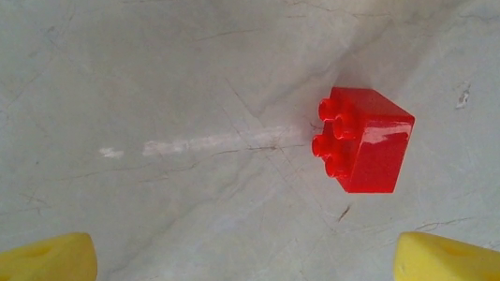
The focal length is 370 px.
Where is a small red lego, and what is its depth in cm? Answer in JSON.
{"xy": [360, 144], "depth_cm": 12.8}
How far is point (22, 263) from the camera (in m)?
0.073
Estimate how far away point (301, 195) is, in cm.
17.1
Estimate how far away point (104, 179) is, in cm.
15.3
